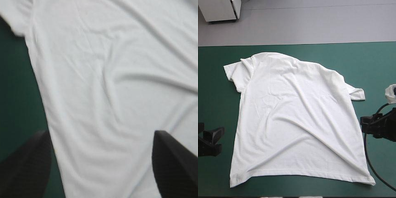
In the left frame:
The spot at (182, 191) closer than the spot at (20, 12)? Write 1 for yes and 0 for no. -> 1
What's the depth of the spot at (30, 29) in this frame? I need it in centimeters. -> ~47.6 centimeters
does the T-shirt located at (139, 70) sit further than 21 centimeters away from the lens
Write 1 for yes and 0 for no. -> 1
